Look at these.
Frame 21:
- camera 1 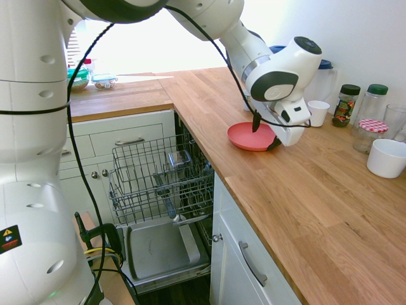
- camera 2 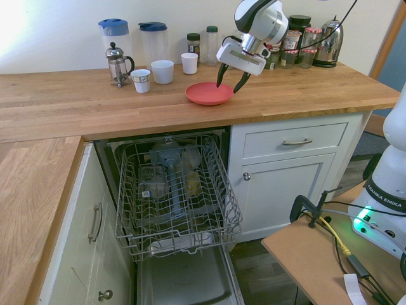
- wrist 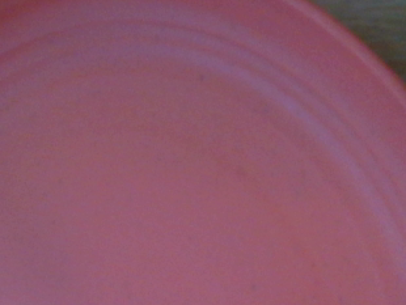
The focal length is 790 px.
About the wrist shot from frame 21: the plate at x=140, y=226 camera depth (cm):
20
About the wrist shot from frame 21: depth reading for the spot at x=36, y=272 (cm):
22
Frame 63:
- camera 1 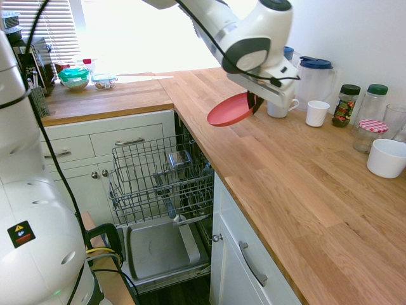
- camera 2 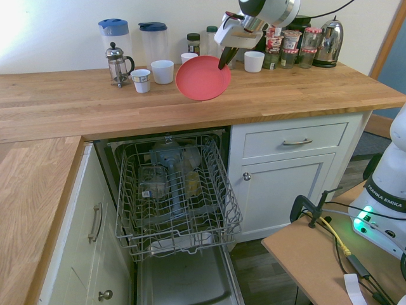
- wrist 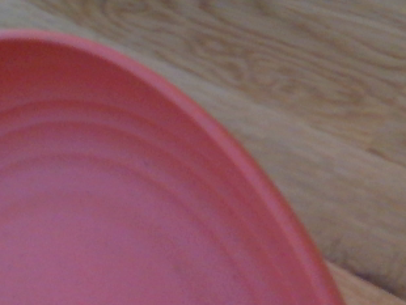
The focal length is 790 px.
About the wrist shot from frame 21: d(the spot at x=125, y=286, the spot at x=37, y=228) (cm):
3
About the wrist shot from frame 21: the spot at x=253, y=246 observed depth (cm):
19
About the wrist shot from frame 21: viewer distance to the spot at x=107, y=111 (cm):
21
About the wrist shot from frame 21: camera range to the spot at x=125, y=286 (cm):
21
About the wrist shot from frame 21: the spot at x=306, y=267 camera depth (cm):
19
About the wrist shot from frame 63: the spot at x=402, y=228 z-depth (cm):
30
